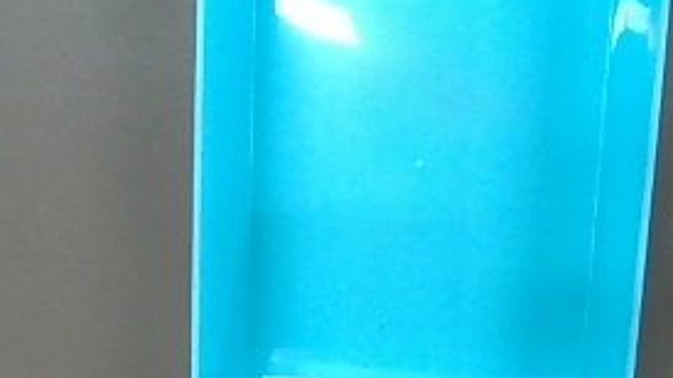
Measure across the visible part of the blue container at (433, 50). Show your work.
True size ≈ 24.6 cm
Edges: (194, 164), (653, 183)
Size in pixels = sqrt((653 - 194)^2 + (183 - 164)^2) = 459 px
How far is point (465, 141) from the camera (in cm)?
59.4
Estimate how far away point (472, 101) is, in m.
0.590
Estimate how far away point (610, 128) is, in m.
0.575
